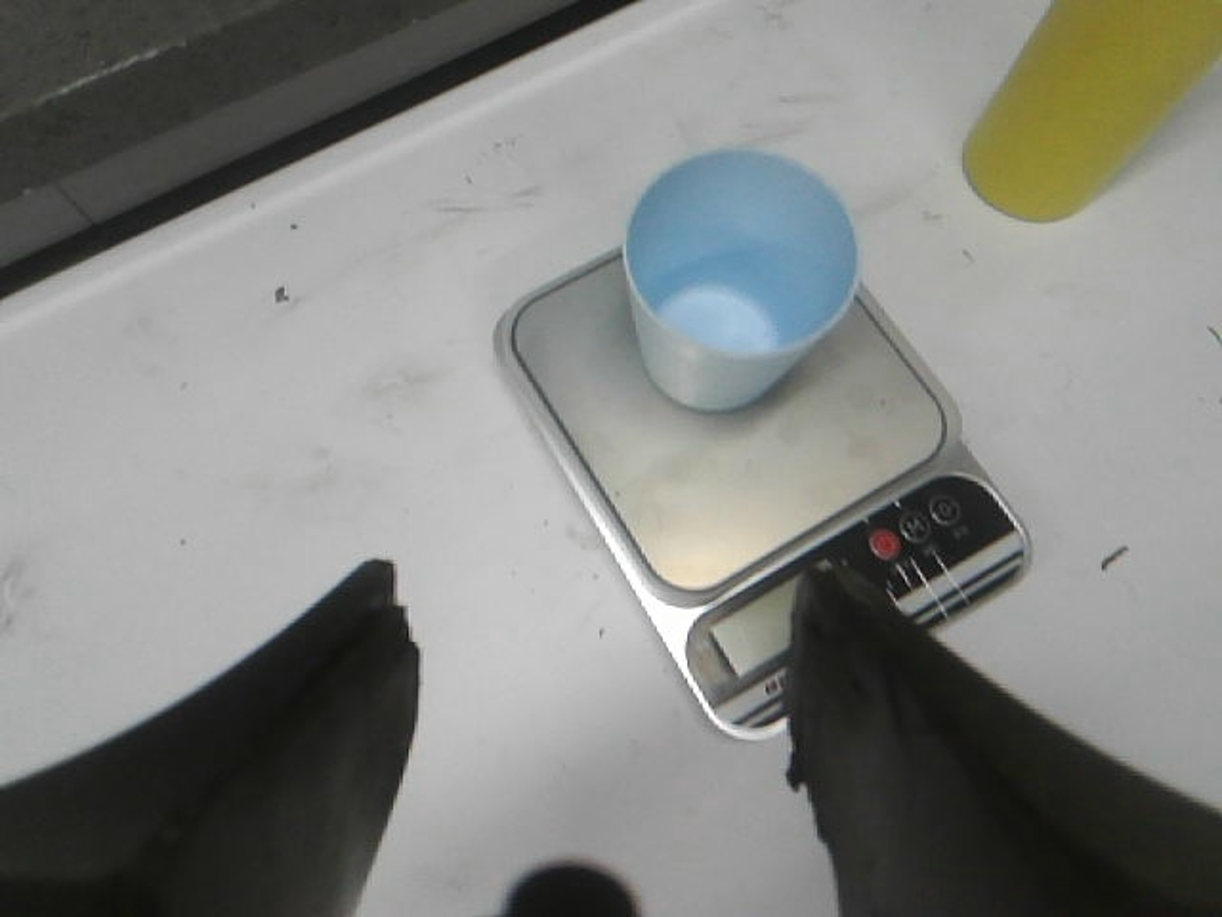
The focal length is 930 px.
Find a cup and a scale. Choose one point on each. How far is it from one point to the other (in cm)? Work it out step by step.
Cup: pixel (1104, 67), depth ≈ 34.4 cm
Scale: pixel (846, 467), depth ≈ 36.1 cm
Gap across the image ≈ 17.2 cm
Depth gap = 36.1 − 34.4 = 1.7 cm
Total distance = √(gap across the image² + depth gap²) = √(17.2² + 1.7²) = 17.3 cm
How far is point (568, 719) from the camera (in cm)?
36.1
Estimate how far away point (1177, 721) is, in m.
0.365
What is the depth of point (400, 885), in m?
0.341
